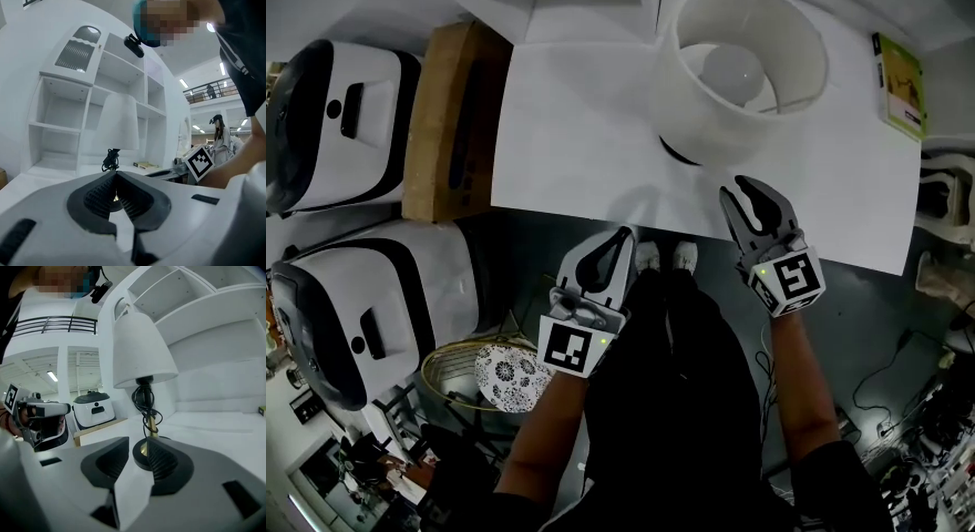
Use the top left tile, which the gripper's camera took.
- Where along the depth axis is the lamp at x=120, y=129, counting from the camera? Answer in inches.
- 8.9 in
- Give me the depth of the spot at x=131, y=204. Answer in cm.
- 7.7 cm
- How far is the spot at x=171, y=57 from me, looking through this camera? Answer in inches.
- 135.0 in
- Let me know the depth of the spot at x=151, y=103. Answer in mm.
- 933 mm
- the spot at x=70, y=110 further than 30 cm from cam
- Yep
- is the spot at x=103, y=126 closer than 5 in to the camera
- Nope
